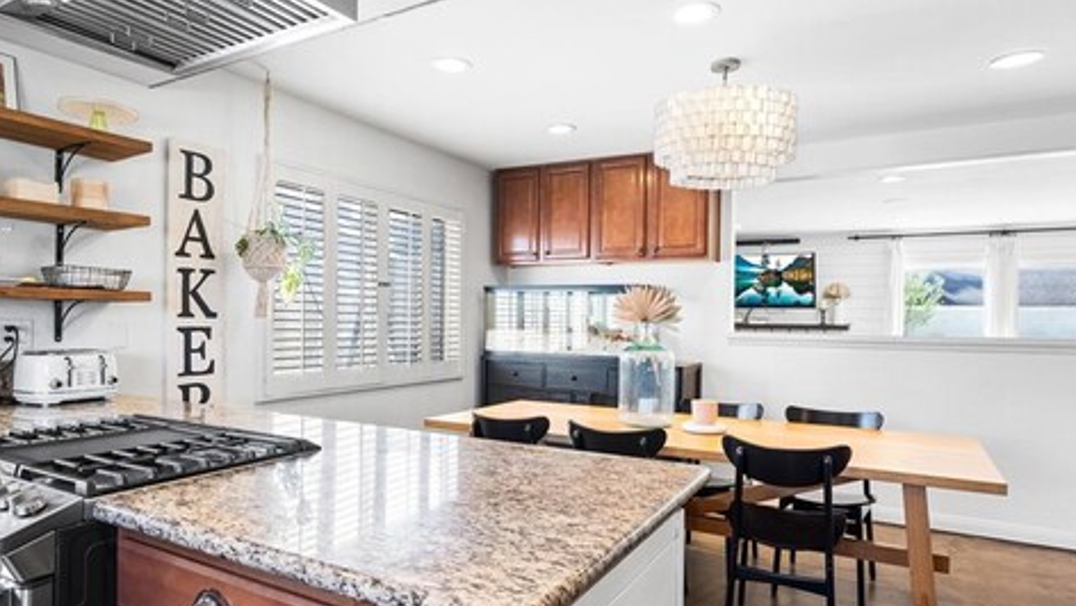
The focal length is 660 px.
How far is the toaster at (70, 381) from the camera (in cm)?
231.2
